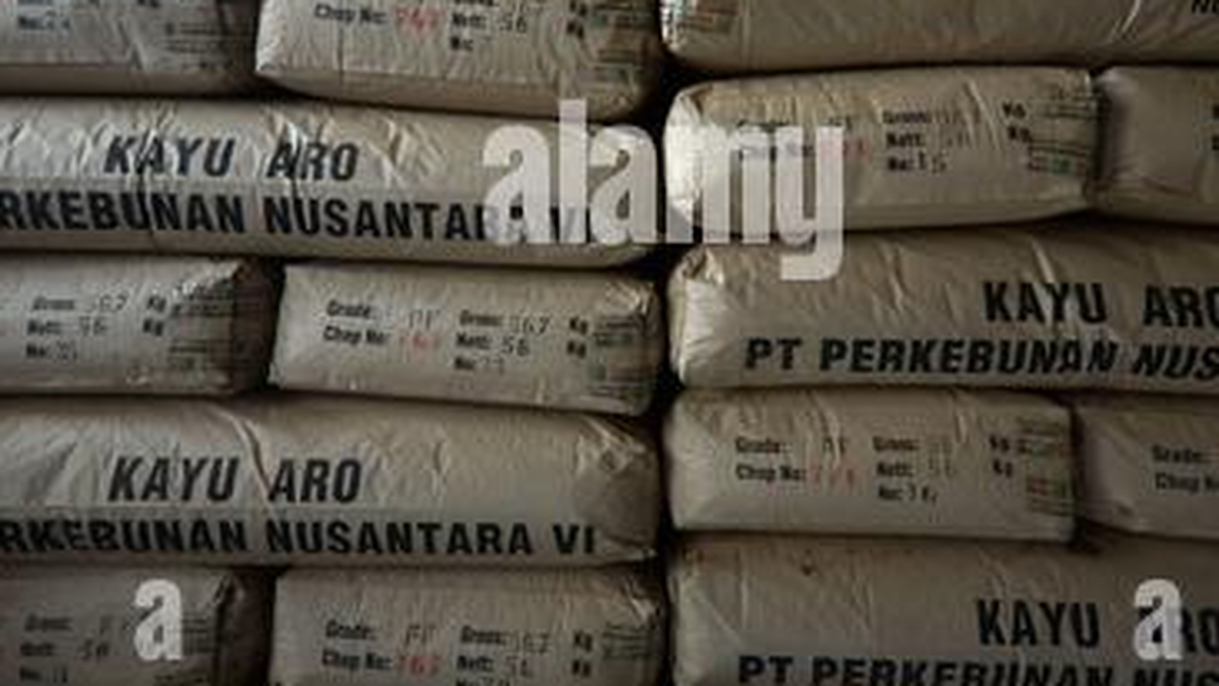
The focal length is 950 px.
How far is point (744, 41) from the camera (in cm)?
129.1
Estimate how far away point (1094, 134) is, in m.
1.267
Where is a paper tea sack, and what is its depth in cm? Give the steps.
Position in the image: (894, 144)
Opposite edges: (664, 144), (1094, 141)
Apparent size = sqrt((1094 - 664)**2 + (144 - 141)**2) = 430 px
Physical size ~ 57.0 cm
Distance = focal length * physical size / apparent size = 950 * 57.0 / 430 = 125.9 cm
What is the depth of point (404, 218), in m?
1.302
